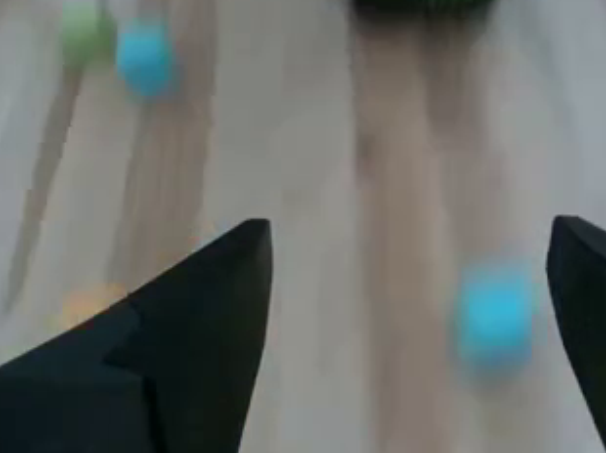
Prompt: Width across the small light blue cube block at (x=493, y=297), please.
Options: 1.2 in | 1.7 in
Response: 1.2 in

Prompt: Length of the small light blue cube block at (x=493, y=297)?
Options: 0.9 in | 2.0 in | 9.4 in | 4.3 in
Response: 2.0 in

